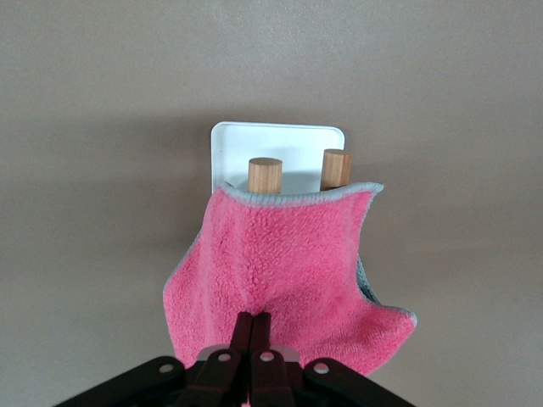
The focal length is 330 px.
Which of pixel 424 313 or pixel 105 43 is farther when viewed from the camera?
pixel 424 313

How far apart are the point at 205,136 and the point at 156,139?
3.8 centimetres

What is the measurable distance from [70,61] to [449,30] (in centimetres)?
27.9

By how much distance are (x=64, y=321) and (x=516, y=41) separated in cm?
45.9

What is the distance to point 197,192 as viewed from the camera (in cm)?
27.5

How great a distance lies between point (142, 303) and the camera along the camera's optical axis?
310 mm

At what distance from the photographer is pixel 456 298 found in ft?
1.14

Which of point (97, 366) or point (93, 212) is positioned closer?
point (93, 212)

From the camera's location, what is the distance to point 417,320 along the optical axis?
1.154 feet

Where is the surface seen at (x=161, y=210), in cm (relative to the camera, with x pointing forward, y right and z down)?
(27.8, -9.5, 0.3)

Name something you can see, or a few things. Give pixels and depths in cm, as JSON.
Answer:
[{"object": "cloth", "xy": [288, 271], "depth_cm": 16.1}, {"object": "pegs", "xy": [265, 175], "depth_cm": 14.2}]

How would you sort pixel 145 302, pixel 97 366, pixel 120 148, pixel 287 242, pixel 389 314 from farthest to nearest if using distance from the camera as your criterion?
pixel 97 366, pixel 145 302, pixel 120 148, pixel 389 314, pixel 287 242

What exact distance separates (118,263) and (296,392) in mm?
237

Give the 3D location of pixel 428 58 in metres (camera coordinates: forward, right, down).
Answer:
(0.254, 0.120, -0.115)

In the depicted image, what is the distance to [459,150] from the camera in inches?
11.20

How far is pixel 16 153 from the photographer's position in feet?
0.82

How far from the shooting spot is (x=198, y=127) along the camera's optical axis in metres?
0.26

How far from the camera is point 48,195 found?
0.26m
